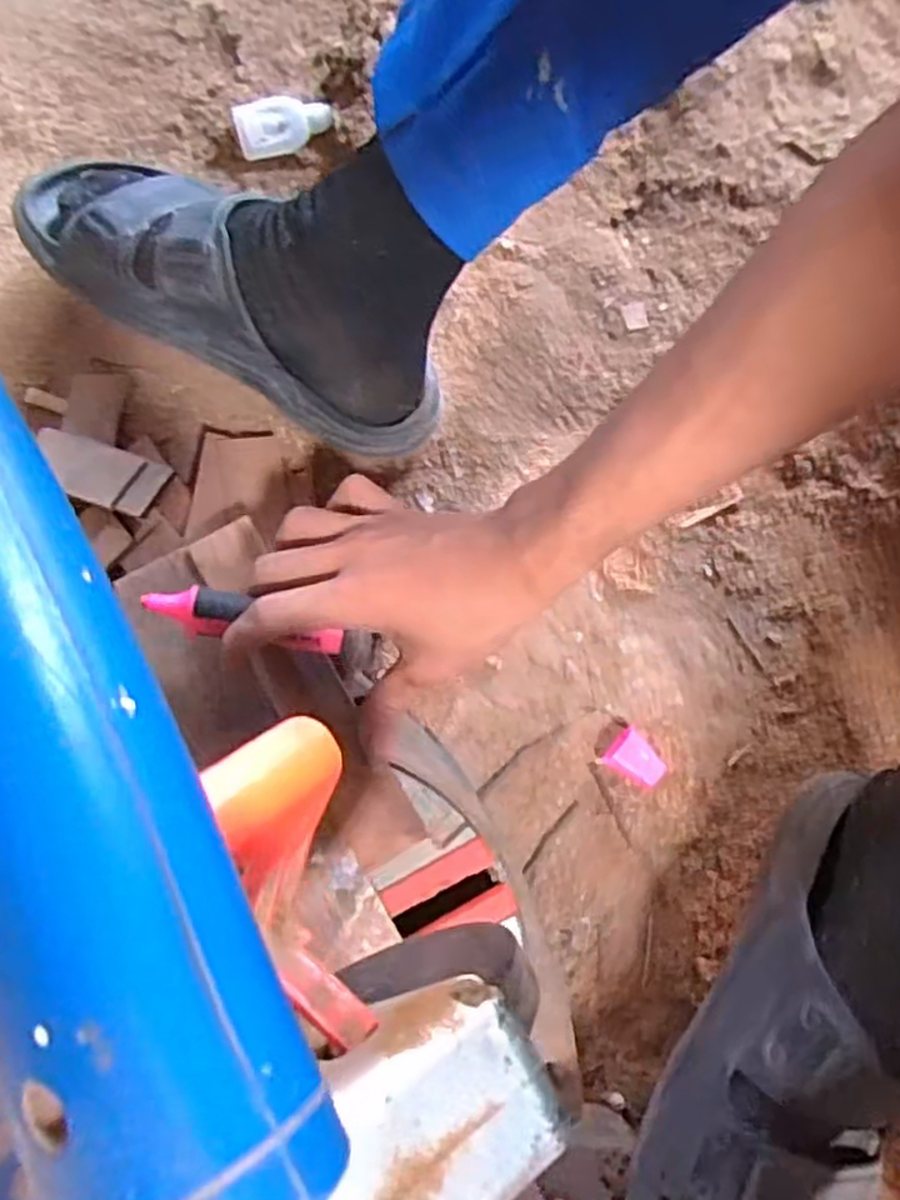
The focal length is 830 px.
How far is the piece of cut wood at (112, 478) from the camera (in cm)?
48.8
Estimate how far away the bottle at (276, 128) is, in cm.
56.7
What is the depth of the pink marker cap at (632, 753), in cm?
49.2
